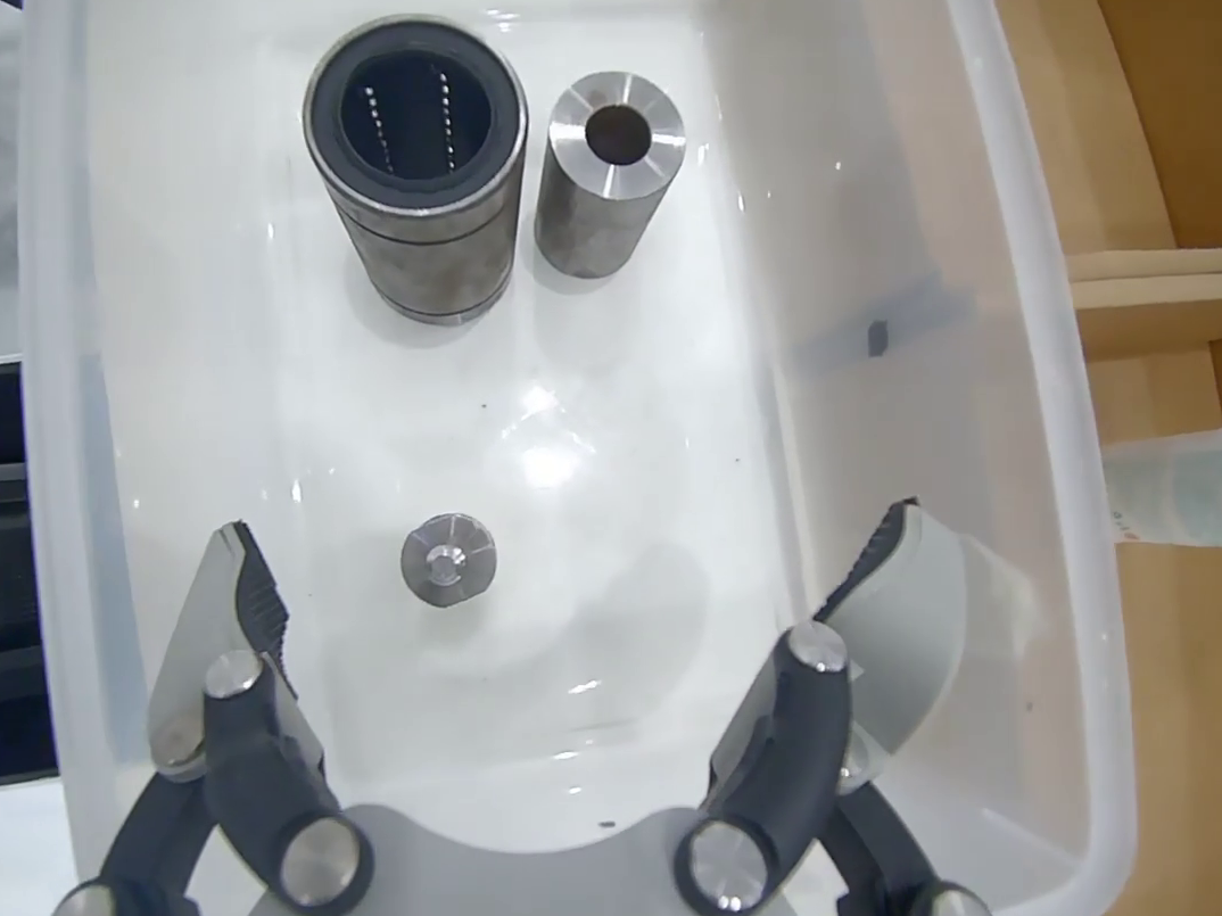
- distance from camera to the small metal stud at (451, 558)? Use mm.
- approximately 141 millimetres
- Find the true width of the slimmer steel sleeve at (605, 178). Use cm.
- approximately 3.6 centimetres
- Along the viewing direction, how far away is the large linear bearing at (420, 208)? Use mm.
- approximately 123 millimetres
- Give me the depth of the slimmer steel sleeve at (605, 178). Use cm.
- approximately 14.5 centimetres
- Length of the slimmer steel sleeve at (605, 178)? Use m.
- approximately 0.060 metres
